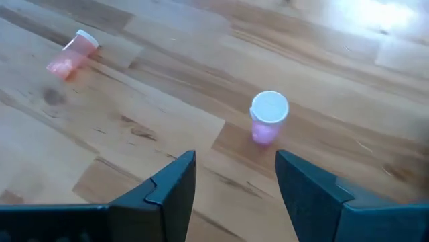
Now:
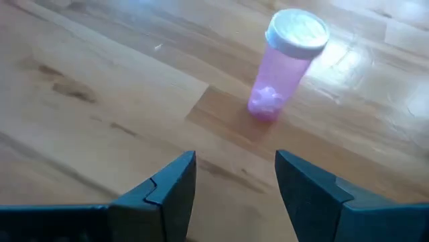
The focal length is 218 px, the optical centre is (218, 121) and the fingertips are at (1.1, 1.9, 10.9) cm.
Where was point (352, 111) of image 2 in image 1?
[331, 133]
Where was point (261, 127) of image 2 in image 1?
[261, 151]
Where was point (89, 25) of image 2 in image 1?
[145, 82]
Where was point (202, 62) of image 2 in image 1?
[220, 103]
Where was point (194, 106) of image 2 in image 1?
[216, 138]
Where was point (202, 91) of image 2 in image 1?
[221, 126]
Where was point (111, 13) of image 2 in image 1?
[158, 68]
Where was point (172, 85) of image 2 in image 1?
[201, 124]
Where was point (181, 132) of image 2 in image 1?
[208, 157]
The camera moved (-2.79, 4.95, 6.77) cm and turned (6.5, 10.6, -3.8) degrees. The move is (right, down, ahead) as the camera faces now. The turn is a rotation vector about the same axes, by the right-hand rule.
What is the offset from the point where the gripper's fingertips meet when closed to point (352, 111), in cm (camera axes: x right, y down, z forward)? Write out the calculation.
Same point in image 1: (331, 133)
Lens distortion: small
Without the rotation = (331, 133) rotated by (-6.5, -10.6, 3.8) degrees = (283, 162)
Parallax in x = 283 - 352 = -69 px
Pixels from centre = 283 - 218 = 65 px
Depth = (focal length * move right - pixels from centre * move ahead) / parallax = (218 * (-2.79) - 65 * 6.77) / (-69) = (-608.22 - 440.05) / (-69) = -1048.27 / (-69) = 15.2 cm
Right of the camera = (x - centre x) * depth / focal length = (352 - 218) * 15.2 / 218 = 9.3 cm
Down from the camera = (y - centre y) * depth / focal length = (111 - 121) * 15.2 / 218 = -0.7 cm
From the fingertips = (right, down, depth) - fingertips = (9.3, -0.7, 15.2) - (1.1, 1.9, 10.9) = (8.2, -2.6, 4.3) cm
Is that point where the fingertips would close? no
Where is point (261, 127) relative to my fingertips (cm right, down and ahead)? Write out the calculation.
Same point in image 1: (261, 151)
Lens distortion: small
Without the rotation = (261, 151) rotated by (-6.5, -10.6, 3.8) degrees = (218, 177)
Parallax in y = 177 - 127 = 50 px
Pixels from centre = 177 - 121 = 56 px
Depth = (focal length * move down - pixels from centre * move ahead) / parallax = (218 * 4.95 - 56 * 6.77) / 50 = (1079.1 - 379.12) / 50 = 699.98 / 50 = 14.0 cm
Right of the camera = (x - centre x) * depth / focal length = (261 - 218) * 14.0 / 218 = 2.8 cm
Down from the camera = (y - centre y) * depth / focal length = (127 - 121) * 14.0 / 218 = 0.4 cm
From the fingertips = (right, down, depth) - fingertips = (2.8, 0.4, 14.0) - (1.1, 1.9, 10.9) = (1.7, -1.5, 3.1) cm
Is that point where the fingertips would close? no
